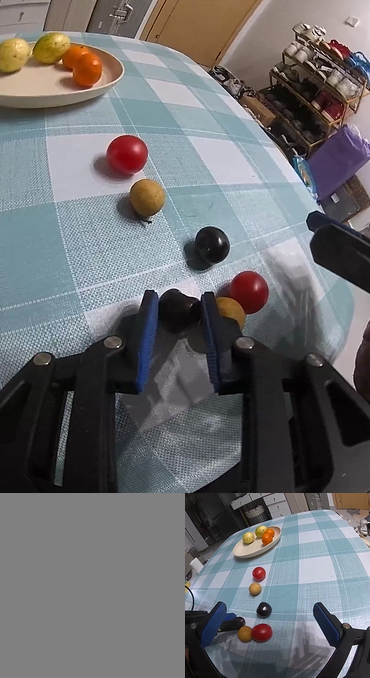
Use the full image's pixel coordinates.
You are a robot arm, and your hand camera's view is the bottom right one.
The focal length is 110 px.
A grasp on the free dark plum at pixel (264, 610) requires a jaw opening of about 2.6cm.
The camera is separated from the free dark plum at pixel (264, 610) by 16.8cm.
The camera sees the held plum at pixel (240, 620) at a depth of 17.4cm.
